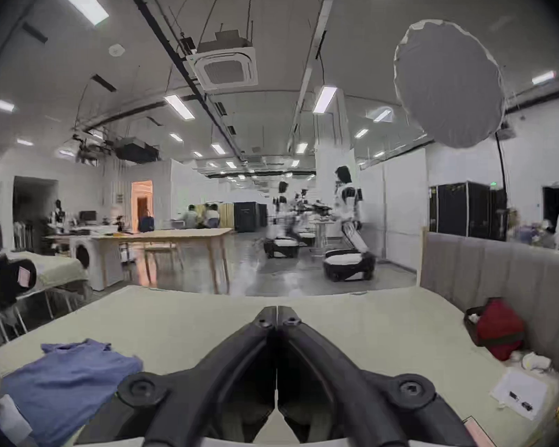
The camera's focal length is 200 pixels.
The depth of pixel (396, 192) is 2.76m.
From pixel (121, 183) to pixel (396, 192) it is 8.69m.
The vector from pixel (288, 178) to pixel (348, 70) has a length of 4.80m.
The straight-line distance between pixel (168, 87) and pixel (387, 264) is 6.36m.
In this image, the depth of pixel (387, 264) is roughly 2.94m.
